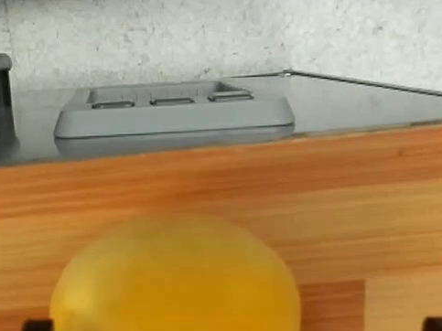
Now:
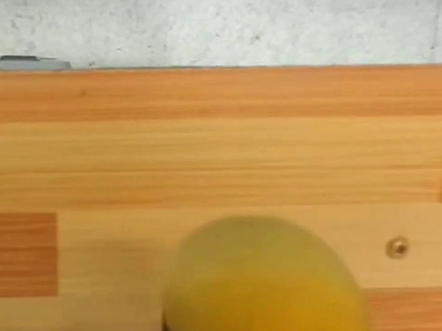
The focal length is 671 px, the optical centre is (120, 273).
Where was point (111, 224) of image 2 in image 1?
[423, 288]
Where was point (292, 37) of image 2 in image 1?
[417, 25]
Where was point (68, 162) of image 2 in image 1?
[379, 226]
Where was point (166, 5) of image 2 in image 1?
[281, 3]
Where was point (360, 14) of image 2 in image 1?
out of view
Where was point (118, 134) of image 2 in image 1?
[436, 193]
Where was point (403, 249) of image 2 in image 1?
out of view
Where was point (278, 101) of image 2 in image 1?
out of view
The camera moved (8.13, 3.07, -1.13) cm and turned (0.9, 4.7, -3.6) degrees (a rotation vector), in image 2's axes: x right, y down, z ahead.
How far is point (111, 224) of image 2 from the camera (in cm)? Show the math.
Match in image 1: (423, 288)
Lens distortion: small
Corrected for the turn = (423, 288) rotated by (-0.9, -4.7, 3.6) degrees = (357, 315)
Disparity in x = 357 - 111 = 246 px
Pixels from centre = 357 - 120 = 237 px
Depth = (focal length × move right - pixels from centre × move ahead) / disparity = (671 × 8.13 - 237 × (-1.13)) / 246 = (5455.23 - (-267.81)) / 246 = 5723.04 / 246 = 23.3 cm
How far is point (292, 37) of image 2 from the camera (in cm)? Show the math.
Match in image 1: (417, 25)
Lens distortion: small
Corrected for the turn = (417, 25) rotated by (-0.9, -4.7, 3.6) degrees = (366, 61)
Disparity in x = 366 - 292 = 74 px
Pixels from centre = 366 - 120 = 246 px
Depth = (focal length × move right - pixels from centre × move ahead) / disparity = (671 × 8.13 - 246 × (-1.13)) / 74 = (5455.23 - (-277.98)) / 74 = 5733.21 / 74 = 77.5 cm
